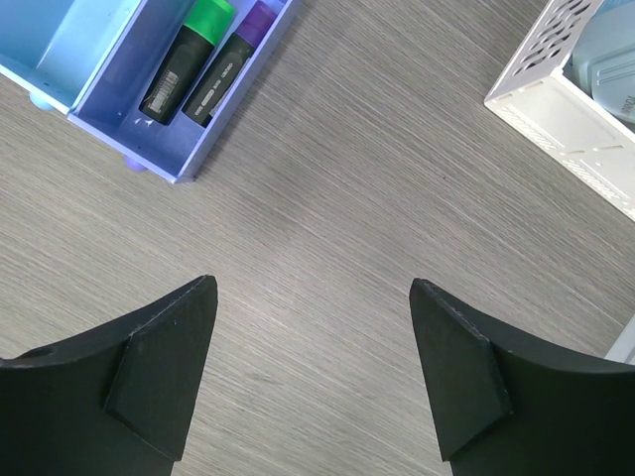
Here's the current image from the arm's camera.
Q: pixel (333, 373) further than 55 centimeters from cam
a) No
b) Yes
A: a
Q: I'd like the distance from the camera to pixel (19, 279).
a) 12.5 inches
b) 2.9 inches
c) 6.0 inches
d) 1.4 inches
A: a
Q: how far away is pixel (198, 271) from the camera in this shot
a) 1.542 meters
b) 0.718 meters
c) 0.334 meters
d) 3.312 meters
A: c
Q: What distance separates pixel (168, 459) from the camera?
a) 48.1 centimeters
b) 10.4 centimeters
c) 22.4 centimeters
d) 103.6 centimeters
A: b
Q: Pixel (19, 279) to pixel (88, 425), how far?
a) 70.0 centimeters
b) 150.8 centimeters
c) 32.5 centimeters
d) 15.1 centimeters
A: c
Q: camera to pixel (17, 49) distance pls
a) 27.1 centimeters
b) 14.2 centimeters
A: a
